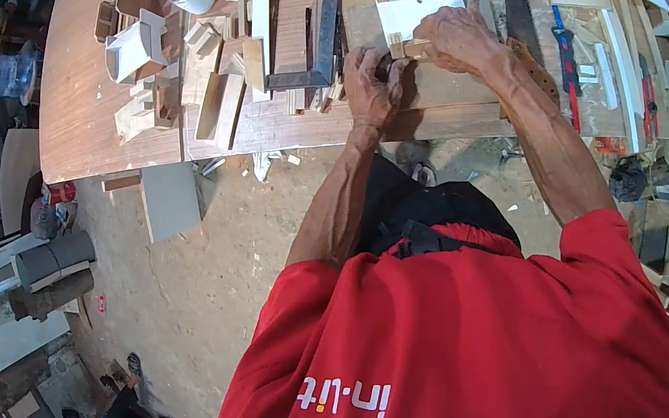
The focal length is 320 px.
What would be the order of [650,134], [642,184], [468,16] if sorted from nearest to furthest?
[468,16], [650,134], [642,184]

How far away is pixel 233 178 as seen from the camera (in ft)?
4.716

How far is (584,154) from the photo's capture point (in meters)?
0.245

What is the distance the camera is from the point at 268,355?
23.7cm

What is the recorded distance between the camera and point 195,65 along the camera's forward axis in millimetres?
549

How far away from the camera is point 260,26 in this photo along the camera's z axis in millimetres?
494

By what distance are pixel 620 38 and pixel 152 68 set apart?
0.954m

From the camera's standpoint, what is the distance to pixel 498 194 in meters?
1.173

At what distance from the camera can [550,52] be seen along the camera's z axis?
399 mm

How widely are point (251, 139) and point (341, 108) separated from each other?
16.9cm

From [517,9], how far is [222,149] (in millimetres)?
574

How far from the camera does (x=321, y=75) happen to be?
1.574 ft

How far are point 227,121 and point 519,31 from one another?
53.0 centimetres

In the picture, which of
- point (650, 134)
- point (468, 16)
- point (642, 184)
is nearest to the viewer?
point (468, 16)

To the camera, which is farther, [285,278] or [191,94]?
[191,94]

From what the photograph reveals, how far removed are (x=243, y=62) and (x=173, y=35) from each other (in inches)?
8.75

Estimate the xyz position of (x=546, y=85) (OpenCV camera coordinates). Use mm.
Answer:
(330, -195, 398)

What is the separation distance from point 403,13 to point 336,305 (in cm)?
42.5

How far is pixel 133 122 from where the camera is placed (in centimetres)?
61.4

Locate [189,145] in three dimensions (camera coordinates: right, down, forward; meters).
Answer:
(-0.296, -0.122, 0.596)

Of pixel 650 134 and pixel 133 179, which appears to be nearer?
pixel 650 134

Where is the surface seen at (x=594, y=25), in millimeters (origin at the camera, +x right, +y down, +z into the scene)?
(453, -328, 359)

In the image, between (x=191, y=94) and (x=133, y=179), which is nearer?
(x=191, y=94)
